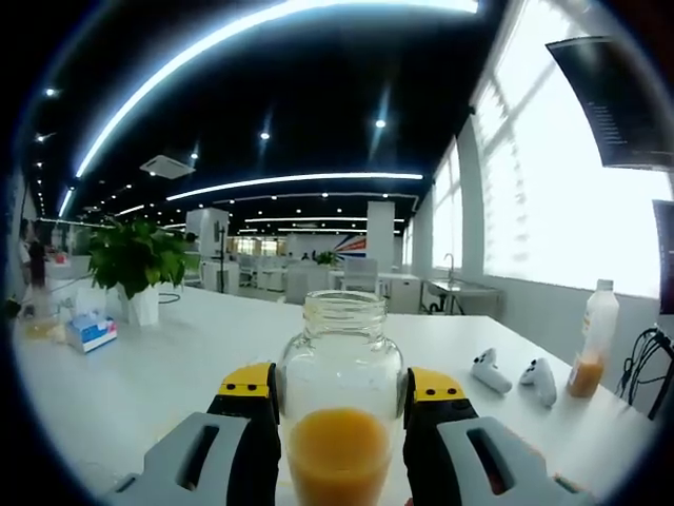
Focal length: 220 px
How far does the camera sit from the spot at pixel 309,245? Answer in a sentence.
The depth is 4.65 metres.
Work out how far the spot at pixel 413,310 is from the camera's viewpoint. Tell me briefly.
Estimated at 2.79 metres.
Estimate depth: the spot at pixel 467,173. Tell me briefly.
2.12 metres, roughly.
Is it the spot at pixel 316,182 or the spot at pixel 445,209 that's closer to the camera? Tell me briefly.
The spot at pixel 445,209, by the look of it.
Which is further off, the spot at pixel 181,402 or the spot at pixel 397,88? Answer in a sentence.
The spot at pixel 397,88 sits farther back.
